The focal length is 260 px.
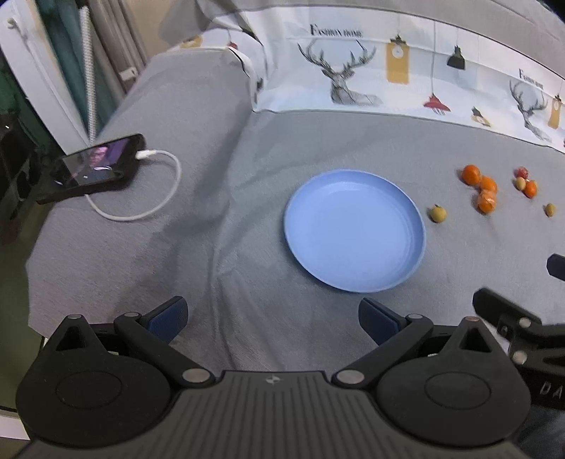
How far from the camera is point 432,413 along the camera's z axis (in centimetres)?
4.0

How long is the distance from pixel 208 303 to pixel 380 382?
27.3 centimetres

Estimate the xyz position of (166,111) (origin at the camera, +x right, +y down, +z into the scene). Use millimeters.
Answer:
(-146, -167, 303)

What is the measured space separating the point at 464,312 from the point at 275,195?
0.331 m

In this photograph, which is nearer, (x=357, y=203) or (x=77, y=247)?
(x=77, y=247)

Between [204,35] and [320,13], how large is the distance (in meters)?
0.283

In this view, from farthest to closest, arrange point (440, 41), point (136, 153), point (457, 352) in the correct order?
point (440, 41) > point (136, 153) > point (457, 352)

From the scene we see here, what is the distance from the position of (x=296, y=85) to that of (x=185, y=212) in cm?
47.7

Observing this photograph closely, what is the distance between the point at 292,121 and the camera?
51.5cm

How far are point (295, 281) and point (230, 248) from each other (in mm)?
101

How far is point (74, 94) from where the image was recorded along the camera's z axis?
0.570 metres

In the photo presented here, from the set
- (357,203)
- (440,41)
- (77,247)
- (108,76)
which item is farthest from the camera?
(108,76)

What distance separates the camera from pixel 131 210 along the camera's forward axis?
0.741 feet

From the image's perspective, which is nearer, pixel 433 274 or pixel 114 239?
pixel 114 239

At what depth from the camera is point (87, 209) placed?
0.721 feet

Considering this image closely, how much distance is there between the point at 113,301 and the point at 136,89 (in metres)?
0.374

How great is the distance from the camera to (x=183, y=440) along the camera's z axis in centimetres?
3.7

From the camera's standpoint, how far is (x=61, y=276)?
0.185 meters

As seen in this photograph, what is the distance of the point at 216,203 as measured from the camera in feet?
1.173

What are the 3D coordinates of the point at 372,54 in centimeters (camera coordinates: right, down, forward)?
(23.7, -44.3, 49.9)

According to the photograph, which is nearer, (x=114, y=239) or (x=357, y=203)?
(x=114, y=239)

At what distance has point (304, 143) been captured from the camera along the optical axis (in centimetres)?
47.2

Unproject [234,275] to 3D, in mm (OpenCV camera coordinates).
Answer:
(-53, 53, 339)
